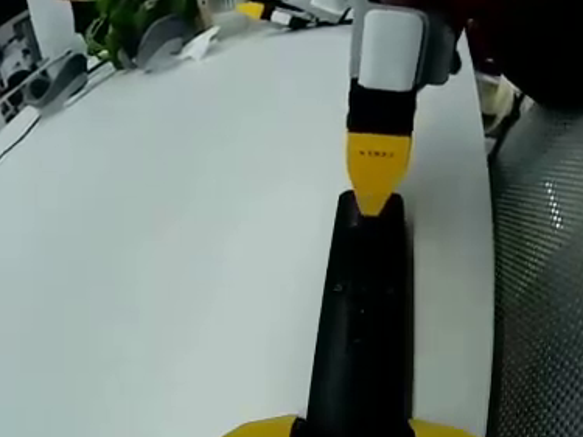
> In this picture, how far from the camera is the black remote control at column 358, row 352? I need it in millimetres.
121
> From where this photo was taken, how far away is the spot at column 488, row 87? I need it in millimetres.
707
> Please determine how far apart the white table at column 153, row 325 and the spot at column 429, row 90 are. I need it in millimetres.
311
